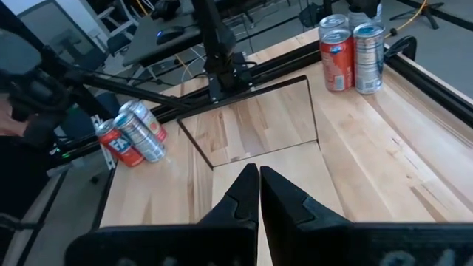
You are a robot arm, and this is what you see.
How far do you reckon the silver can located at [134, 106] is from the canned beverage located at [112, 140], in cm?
Approx. 9.3 cm.

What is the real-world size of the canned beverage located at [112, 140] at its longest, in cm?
Approx. 12.6 cm.

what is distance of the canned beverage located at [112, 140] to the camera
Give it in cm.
Approx. 54.2 cm.

